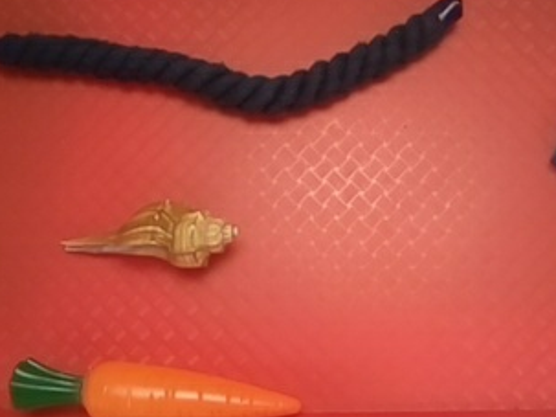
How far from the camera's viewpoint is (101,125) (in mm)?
309

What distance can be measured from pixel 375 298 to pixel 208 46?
14.7 cm

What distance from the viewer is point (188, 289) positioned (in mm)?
290

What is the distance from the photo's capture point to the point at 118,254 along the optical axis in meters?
0.295

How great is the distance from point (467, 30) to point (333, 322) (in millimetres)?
158

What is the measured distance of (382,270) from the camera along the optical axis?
0.930ft

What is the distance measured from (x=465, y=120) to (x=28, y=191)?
0.214 metres

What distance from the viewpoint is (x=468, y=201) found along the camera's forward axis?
287mm

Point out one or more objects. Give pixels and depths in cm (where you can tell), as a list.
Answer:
- shell [162, 239]: 26.5 cm
- dark blue rope [226, 76]
- orange toy carrot [180, 395]: 26.1 cm
- red tray [391, 298]: 28.1 cm

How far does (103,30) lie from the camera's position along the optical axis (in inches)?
12.57

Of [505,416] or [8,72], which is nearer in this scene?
[505,416]

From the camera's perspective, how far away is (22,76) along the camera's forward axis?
0.318m

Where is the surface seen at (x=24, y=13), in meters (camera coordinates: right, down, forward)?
(-0.126, -0.097, 0.325)

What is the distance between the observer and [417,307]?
0.279m

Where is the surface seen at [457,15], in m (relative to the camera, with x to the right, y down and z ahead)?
(0.086, -0.094, 0.298)

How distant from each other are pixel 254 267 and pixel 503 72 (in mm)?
155
